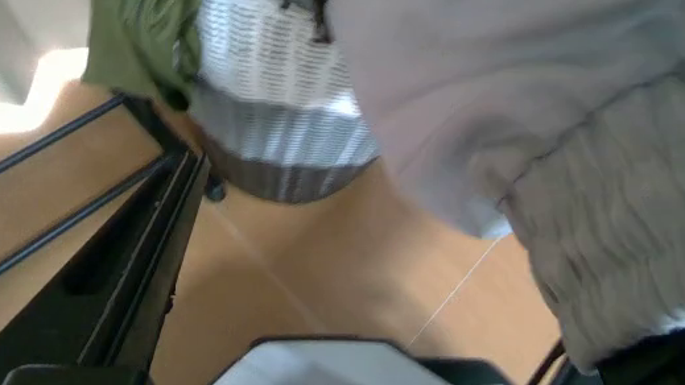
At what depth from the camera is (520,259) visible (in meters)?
0.893

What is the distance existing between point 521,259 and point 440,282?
7.80 inches

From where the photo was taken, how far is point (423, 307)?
2.621ft

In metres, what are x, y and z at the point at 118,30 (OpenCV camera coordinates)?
(-0.221, -0.160, 0.410)

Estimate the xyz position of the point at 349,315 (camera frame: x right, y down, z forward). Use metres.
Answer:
(0.011, 0.214, 0.757)

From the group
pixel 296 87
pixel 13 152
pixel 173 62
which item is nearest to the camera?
pixel 173 62

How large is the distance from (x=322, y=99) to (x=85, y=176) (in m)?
0.493

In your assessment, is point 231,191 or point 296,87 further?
point 231,191

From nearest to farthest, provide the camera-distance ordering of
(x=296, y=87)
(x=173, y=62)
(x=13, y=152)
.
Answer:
1. (x=173, y=62)
2. (x=296, y=87)
3. (x=13, y=152)

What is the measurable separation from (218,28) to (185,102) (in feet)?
0.342

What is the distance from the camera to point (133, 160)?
2.550ft

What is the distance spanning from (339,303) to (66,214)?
0.492 m

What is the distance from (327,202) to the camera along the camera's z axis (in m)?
0.823

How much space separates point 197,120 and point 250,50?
20.8 centimetres

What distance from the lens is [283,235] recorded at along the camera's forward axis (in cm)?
78.1

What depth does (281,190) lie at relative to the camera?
2.458ft

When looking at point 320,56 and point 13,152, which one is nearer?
point 320,56

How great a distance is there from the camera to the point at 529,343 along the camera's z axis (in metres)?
0.835

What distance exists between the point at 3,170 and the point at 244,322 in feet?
1.622

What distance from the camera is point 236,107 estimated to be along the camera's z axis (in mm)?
542

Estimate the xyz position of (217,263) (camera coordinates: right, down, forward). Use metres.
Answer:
(-0.215, 0.120, 0.733)

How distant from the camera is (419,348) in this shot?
778 millimetres

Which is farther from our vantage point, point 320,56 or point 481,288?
point 481,288
